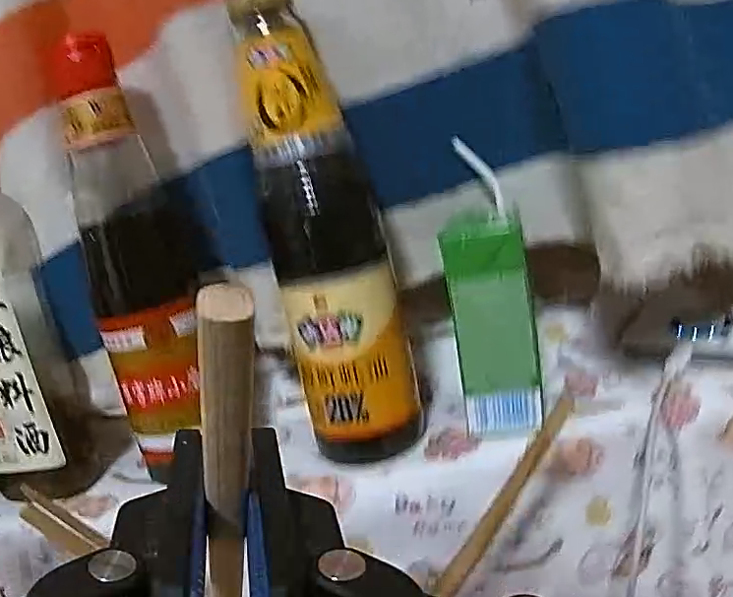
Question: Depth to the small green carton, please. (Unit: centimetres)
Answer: 29 cm

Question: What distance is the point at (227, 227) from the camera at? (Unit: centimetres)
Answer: 32 cm

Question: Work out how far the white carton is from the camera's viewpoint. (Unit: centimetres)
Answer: not visible

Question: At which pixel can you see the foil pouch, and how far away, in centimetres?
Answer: not in view

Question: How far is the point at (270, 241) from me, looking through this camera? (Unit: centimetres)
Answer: 29 cm

